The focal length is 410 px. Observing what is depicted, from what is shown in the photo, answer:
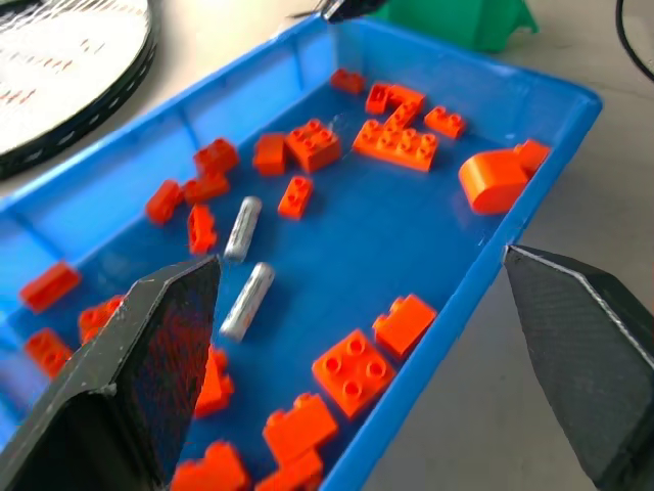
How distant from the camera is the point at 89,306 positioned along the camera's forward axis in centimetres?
23.2

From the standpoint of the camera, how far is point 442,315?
0.169m

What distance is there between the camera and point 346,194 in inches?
10.50

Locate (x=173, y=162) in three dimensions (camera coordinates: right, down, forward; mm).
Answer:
(-100, -56, 261)

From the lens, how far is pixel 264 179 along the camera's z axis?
279 millimetres

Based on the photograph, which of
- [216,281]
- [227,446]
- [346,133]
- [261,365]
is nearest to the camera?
[216,281]

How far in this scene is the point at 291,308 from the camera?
0.224 m

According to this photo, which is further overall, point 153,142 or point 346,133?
point 346,133

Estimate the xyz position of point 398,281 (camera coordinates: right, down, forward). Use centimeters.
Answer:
(4.0, 1.9, 22.8)

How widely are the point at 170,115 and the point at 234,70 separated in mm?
54

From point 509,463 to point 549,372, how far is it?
0.403 ft

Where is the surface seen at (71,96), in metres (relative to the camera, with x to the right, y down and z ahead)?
(-0.215, -0.128, 0.334)

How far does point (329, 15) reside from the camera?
0.264 meters

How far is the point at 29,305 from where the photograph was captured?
0.739 feet

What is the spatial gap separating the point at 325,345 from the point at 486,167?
0.465ft

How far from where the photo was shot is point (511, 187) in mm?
234

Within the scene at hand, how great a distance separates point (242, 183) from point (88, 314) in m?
0.124

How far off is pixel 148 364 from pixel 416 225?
0.207 metres

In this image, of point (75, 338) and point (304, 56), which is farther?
point (304, 56)

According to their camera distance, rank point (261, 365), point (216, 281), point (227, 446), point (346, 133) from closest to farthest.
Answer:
point (216, 281) < point (227, 446) < point (261, 365) < point (346, 133)

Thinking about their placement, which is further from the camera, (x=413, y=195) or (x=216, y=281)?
(x=413, y=195)

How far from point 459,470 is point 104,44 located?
1.440 ft

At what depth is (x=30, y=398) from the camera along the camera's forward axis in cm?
18.2
